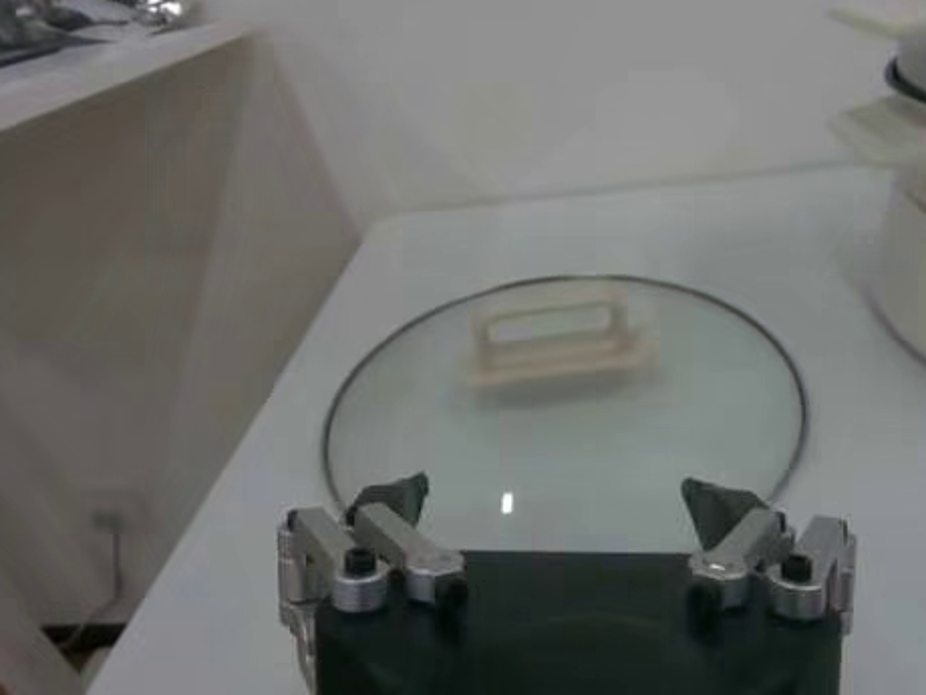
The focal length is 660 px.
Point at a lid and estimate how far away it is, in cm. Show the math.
Location: (568, 391)
Edge pixels: (329, 413), (804, 413)
Span in pixels = 804 - 329 = 475 px
Actual span ≈ 27.7 cm
Depth = focal length · actual span / span in pixels = 660 · 27.7 / 475 = 38.5 cm
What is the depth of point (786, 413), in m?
0.357
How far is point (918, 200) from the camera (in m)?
0.351
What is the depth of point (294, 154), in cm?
65.6
